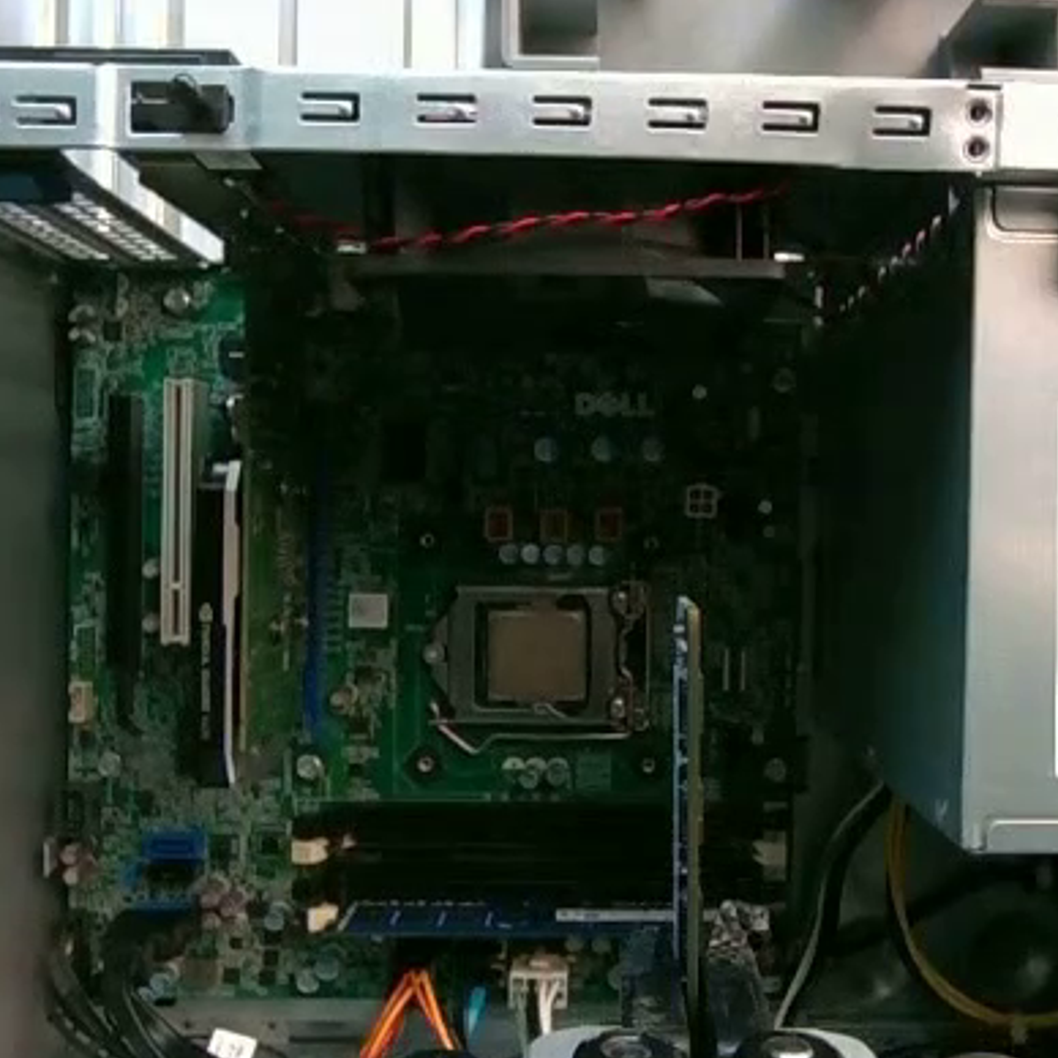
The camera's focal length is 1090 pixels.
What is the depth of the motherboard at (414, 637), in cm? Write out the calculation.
Physical size ≈ 24.6 cm
Endpoints: (70, 631), (806, 645)
Size in pixels = √((806 - 70)² + (645 - 631)²) = 736 px
Distance from the camera = focal length × physical size / size in pixels = 1090 × 24.6 / 736 = 36.4 cm
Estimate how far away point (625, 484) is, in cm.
36.2
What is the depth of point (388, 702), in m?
0.361
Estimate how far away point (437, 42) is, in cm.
37.2
